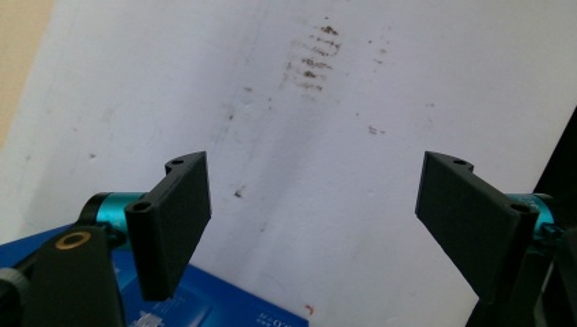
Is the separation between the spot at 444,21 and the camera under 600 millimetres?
Yes
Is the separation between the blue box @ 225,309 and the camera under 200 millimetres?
No
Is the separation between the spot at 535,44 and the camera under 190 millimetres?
No
